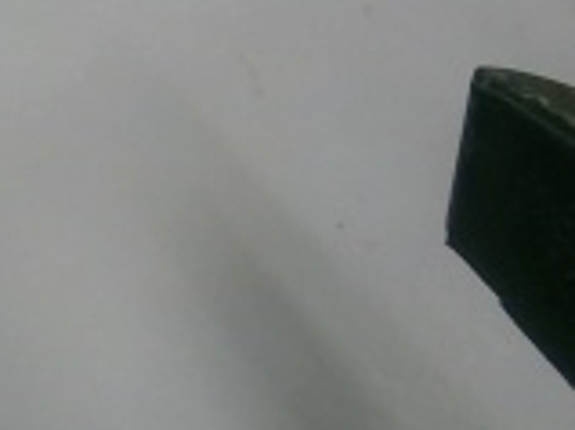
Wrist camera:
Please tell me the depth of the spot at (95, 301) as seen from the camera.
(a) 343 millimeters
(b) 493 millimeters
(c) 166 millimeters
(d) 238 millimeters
c
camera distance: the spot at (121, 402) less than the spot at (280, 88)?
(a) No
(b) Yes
b
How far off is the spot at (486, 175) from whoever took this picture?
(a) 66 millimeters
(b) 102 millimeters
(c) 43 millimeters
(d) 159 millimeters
b
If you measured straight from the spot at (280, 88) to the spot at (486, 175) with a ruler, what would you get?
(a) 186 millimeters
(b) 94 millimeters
b
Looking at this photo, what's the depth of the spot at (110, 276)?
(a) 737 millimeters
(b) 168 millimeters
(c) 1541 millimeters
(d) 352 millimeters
b
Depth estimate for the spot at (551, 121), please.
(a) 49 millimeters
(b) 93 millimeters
b
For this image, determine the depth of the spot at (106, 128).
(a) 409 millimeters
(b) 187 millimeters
b
